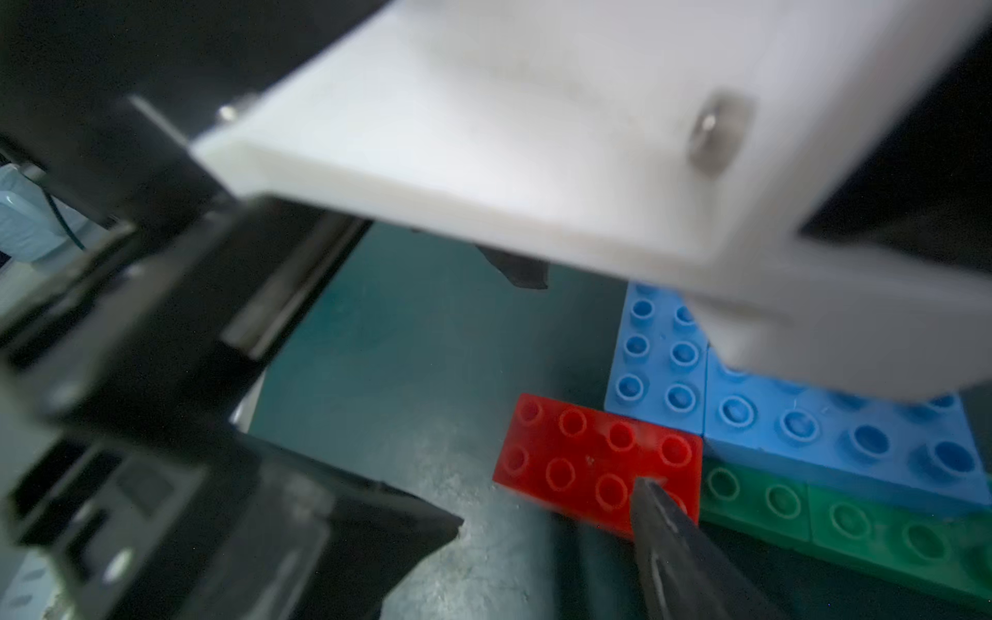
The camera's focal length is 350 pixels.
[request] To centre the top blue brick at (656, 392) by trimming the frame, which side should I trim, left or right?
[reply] left
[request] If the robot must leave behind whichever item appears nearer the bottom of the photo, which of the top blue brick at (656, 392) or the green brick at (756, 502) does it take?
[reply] the top blue brick
